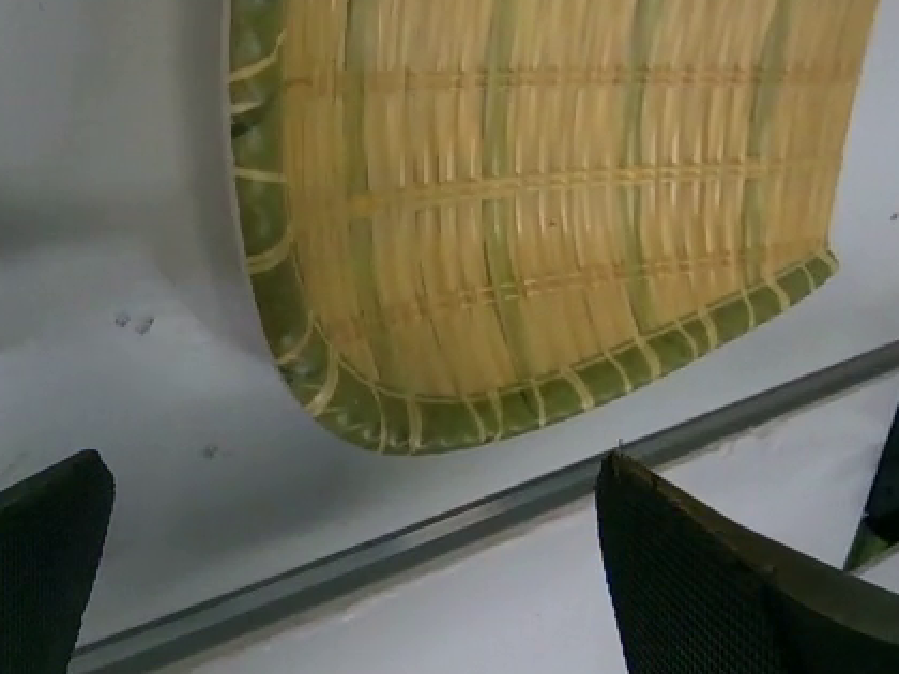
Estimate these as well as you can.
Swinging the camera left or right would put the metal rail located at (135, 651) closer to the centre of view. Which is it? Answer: Left.
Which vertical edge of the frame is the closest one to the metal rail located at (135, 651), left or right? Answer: Left.
